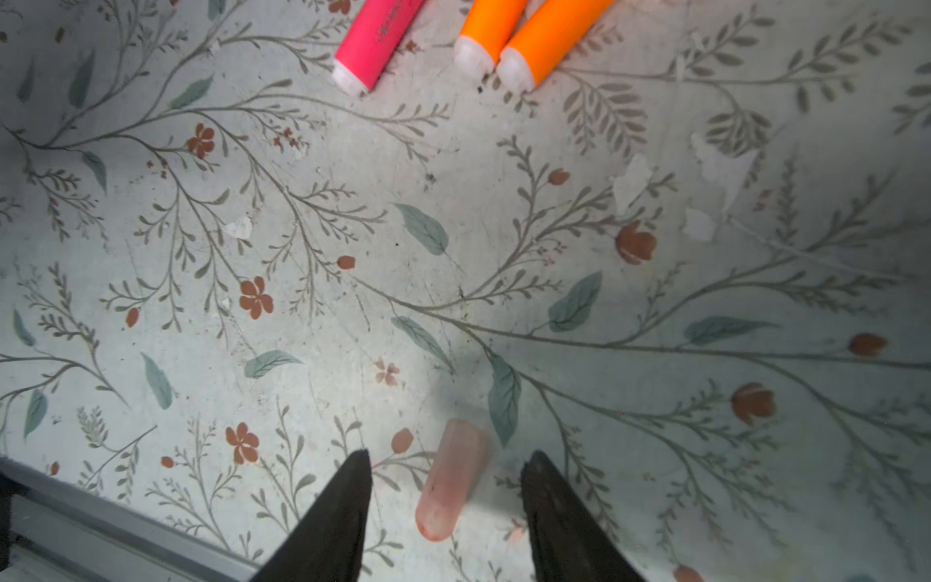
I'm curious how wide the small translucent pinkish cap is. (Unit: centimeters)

About 1.8 cm.

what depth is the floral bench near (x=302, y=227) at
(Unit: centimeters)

About 13.9 cm.

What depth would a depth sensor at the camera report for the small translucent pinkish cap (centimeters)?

About 12.2 cm.

